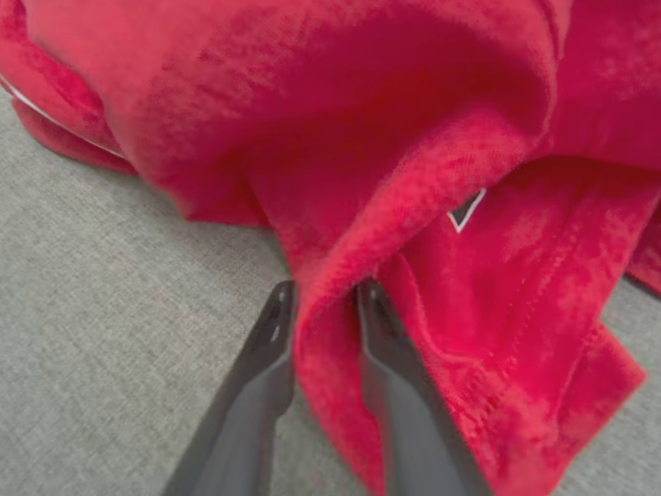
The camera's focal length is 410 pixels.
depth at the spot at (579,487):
9.4 centimetres
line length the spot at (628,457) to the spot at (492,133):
8.3 centimetres
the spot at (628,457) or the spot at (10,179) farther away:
the spot at (10,179)
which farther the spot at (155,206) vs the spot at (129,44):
the spot at (155,206)
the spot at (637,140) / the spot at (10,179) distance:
20.8 centimetres
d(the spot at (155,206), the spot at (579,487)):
14.9 centimetres
